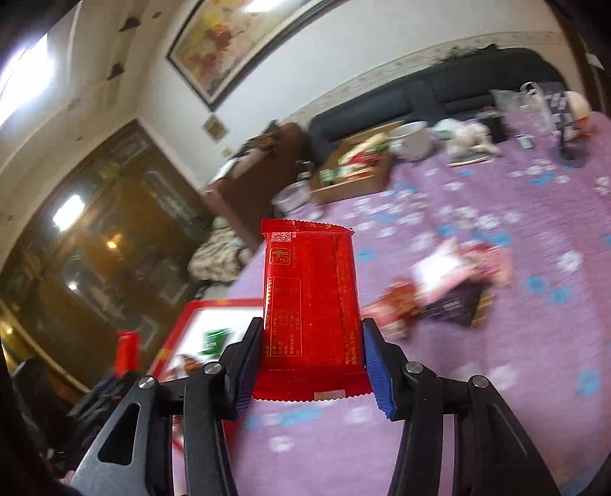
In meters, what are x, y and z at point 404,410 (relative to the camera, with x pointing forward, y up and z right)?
(0.061, -0.047, 0.030)

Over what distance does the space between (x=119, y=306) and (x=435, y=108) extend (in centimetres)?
363.9

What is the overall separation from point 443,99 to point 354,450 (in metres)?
1.461

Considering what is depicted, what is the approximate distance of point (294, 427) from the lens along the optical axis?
195 mm

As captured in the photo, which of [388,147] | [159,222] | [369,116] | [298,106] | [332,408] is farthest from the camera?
[159,222]

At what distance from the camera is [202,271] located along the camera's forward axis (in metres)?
2.390

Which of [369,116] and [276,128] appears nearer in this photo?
[369,116]

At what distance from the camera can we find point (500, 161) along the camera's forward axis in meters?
0.267

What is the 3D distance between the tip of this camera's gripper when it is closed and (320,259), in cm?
3.9

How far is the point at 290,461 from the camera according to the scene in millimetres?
165

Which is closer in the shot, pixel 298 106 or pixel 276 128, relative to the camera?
pixel 276 128

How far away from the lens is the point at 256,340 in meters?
0.098

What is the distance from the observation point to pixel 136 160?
2.375 metres

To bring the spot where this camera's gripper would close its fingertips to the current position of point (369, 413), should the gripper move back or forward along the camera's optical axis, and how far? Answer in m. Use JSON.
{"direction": "forward", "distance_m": 0.041}

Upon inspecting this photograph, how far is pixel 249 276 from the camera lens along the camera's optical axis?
1.544 feet

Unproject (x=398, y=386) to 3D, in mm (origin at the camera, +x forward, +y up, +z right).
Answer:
(68, -42, 29)

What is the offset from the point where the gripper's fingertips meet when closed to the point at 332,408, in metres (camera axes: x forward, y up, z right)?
(0.064, -0.102, 0.018)

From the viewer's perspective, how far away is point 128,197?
233.7 centimetres

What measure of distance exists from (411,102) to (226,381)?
147.7 cm

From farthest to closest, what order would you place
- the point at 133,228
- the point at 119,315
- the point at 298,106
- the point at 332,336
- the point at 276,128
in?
1. the point at 133,228
2. the point at 119,315
3. the point at 298,106
4. the point at 276,128
5. the point at 332,336

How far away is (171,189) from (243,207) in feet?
7.364

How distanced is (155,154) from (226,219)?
2.425 metres

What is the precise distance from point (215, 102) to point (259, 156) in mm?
1190

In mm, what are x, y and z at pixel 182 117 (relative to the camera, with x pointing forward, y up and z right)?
(2127, 1758, -1562)

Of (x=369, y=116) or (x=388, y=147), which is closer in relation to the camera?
(x=388, y=147)

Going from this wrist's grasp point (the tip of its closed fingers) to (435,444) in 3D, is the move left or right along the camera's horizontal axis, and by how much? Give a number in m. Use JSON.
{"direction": "right", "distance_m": 0.031}

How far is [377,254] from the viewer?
0.305 metres
